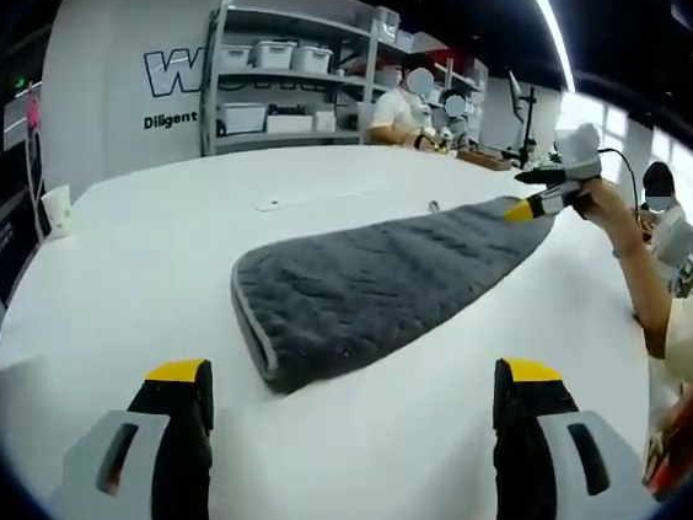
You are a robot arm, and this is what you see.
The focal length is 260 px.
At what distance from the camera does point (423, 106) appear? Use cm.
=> About 141.5 cm.
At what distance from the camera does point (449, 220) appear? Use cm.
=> About 40.1 cm.
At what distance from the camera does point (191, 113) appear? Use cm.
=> About 182.6 cm.
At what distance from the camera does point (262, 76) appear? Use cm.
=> About 206.0 cm.
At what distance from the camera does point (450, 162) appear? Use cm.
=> About 109.0 cm.
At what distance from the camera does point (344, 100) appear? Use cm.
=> About 278.8 cm.
